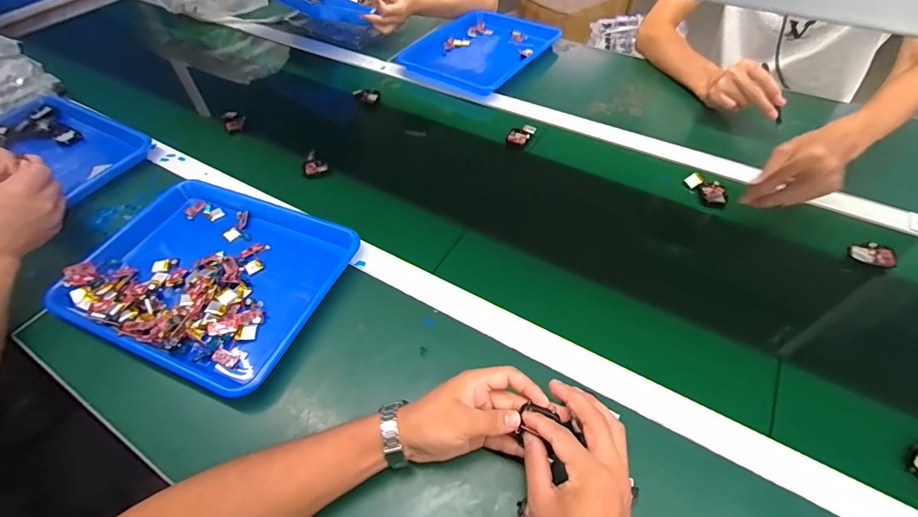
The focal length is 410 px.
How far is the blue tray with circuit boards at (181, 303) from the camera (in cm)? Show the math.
Endpoints: (65, 267), (270, 372)
Physical span ≈ 30.9 cm
Span in pixels = √((270 − 65)² + (372 − 267)²) = 230 px
Distance = focal length × physical span ÷ span in pixels = 410 × 30.9 ÷ 230 = 55.1 cm
